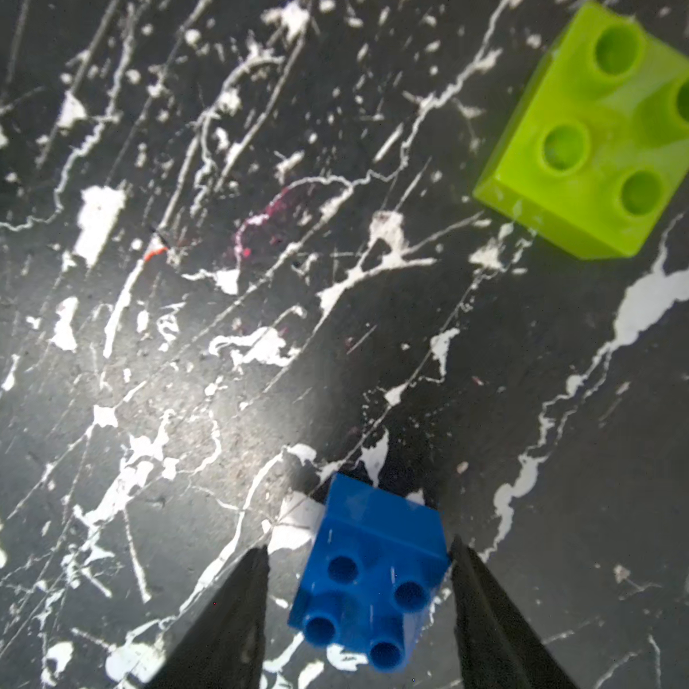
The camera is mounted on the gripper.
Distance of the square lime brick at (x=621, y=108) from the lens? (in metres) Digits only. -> 0.070
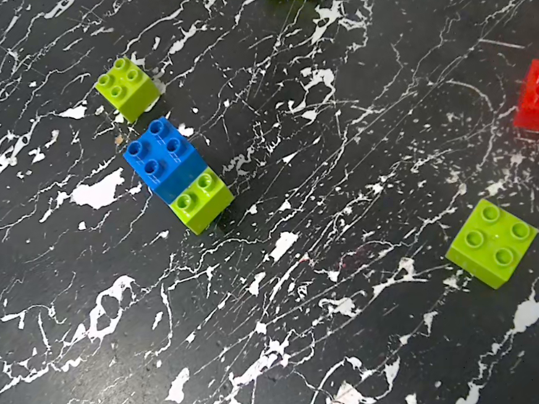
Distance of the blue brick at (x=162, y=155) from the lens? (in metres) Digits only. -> 0.226
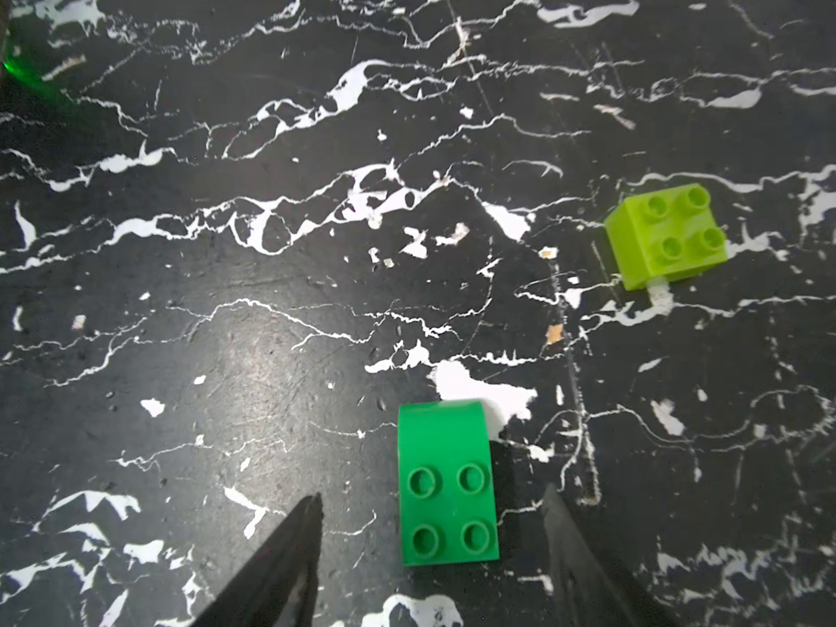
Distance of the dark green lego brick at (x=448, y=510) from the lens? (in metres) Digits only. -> 0.115
